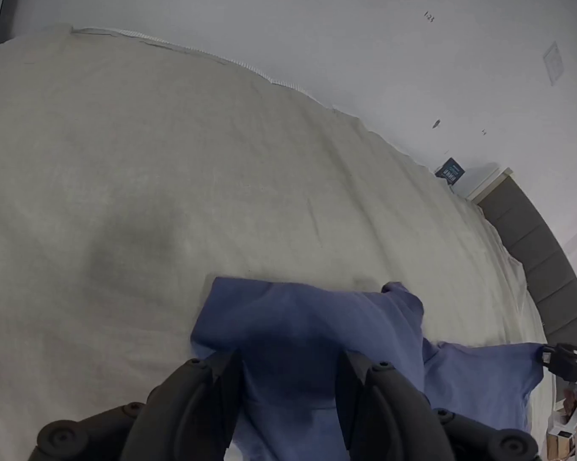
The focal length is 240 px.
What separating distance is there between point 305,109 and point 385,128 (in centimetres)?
49.9

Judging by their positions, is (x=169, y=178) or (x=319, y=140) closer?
(x=169, y=178)

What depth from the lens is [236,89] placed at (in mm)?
342

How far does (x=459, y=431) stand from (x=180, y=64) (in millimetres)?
507

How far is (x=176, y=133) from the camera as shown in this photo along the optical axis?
0.193 metres

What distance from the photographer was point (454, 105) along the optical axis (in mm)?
721

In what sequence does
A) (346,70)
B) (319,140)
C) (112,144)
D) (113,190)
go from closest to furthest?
(113,190)
(112,144)
(319,140)
(346,70)

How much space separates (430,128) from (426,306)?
2.891 feet

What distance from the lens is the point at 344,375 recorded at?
0.097m

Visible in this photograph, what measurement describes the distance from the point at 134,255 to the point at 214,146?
0.132m

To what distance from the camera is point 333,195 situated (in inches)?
10.17

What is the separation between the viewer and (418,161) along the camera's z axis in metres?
0.937

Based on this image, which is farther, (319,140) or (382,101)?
(382,101)

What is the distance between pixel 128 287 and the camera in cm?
9.9

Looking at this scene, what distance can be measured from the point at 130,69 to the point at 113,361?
359 millimetres

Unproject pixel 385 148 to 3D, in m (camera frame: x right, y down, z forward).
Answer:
(0.260, -0.226, 0.599)

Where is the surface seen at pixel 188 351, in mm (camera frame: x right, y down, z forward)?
(-47, 55, 96)

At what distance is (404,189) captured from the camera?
0.437m

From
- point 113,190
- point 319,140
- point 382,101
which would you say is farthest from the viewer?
point 382,101

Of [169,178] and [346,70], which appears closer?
[169,178]

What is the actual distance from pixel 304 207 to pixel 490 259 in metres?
0.733

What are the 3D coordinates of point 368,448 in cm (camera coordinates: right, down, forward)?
(2.9, 7.7, 5.8)

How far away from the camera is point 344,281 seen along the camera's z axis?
17.9 cm
